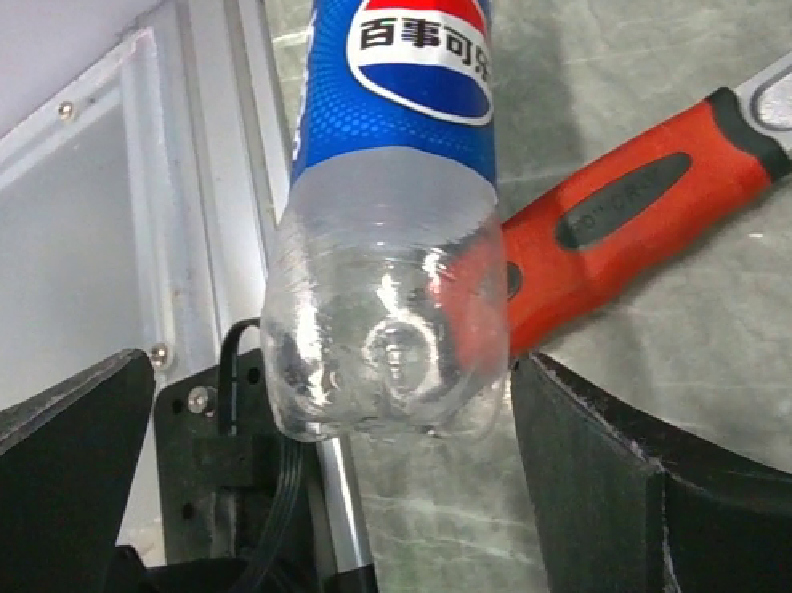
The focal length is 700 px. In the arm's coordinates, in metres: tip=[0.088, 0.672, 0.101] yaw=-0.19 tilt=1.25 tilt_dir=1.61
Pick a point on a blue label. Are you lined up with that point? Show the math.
Blue label: at (395, 85)
Going straight down, the gripper lands at: (378, 378)
Offset right in the picture ~ 0.007 m
Offset up in the picture ~ 0.076 m
Picture right, in the arm's axes = (cos(yaw), sin(yaw)) = (cos(-0.19), sin(-0.19)) = (0.982, -0.189)
Picture up, in the arm's axes = (-sin(yaw), cos(yaw)) = (0.189, 0.982)
Move = offset right * picture right + offset up * picture up = 0.007 * (0.982, -0.189) + 0.076 * (0.189, 0.982) = (0.021, 0.073) m
New position = tip + move = (0.088, 0.672) + (0.021, 0.073) = (0.109, 0.745) m
Length of the move = sqrt(0.021**2 + 0.073**2) = 0.076 m
Lined up (within 0.02 m)? 0.076 >= 0.02, so no
